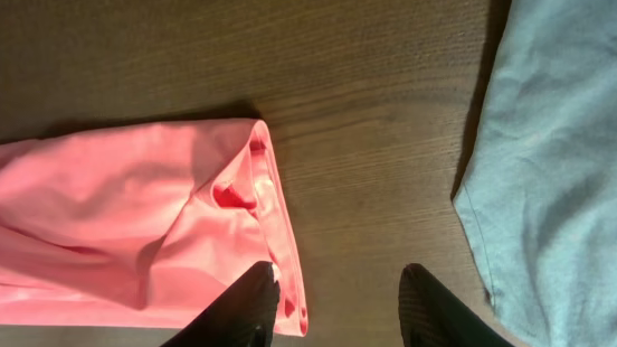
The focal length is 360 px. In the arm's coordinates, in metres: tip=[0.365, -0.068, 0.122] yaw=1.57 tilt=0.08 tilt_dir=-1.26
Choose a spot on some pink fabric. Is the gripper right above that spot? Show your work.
Pink fabric: at (134, 214)
Spot straight below the gripper: (355, 110)
Gap right in the picture ≈ -0.141 m
Gap up in the picture ≈ -0.070 m
Picture right, in the arm's axes = (cos(yaw), sin(yaw)) = (cos(1.57), sin(1.57)) = (0.001, 1.000)
Picture up, in the arm's axes = (-sin(yaw), cos(yaw)) = (-1.000, 0.001)
Move = gap right · picture right + gap up · picture up = -0.141 · (0.001, 1.000) + (-0.070) · (-1.000, 0.001) = (0.070, -0.141) m
New position = tip + move = (0.365, -0.068) + (0.070, -0.141) = (0.435, -0.209) m
Distance to move = √(0.070² + (-0.141)²) = 0.157 m
Lined up (within 0.02 m)? 0.157 ≥ 0.02, so no
